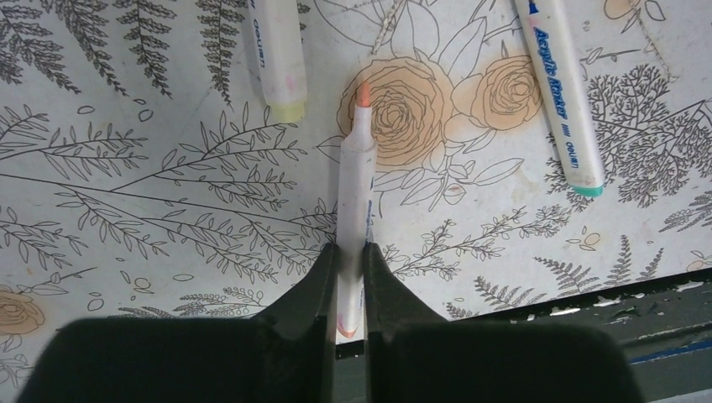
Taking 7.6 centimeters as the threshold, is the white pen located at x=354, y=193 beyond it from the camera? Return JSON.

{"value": true}

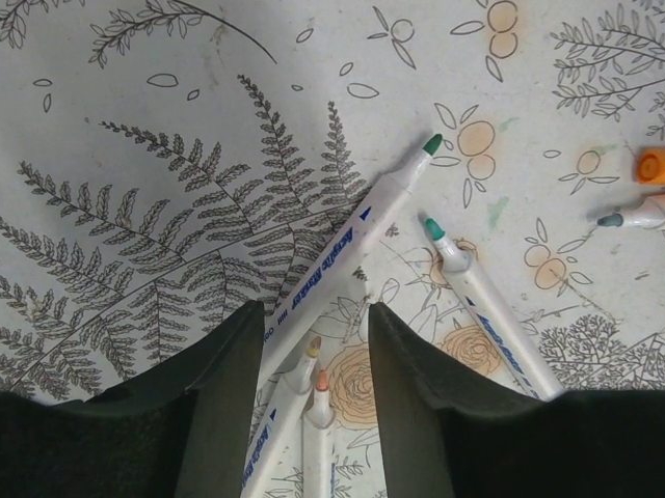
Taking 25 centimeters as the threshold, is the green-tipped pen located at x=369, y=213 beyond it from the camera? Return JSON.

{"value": false}

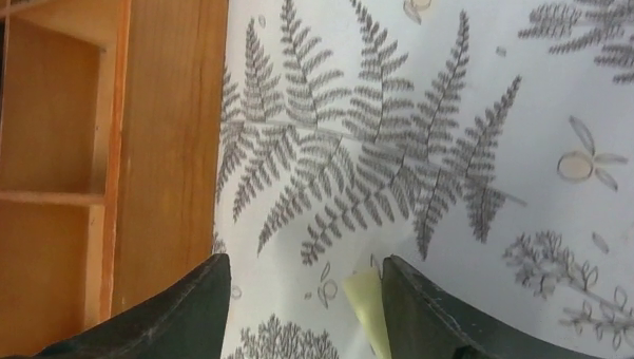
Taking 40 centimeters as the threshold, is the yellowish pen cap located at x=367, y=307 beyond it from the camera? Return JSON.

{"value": false}

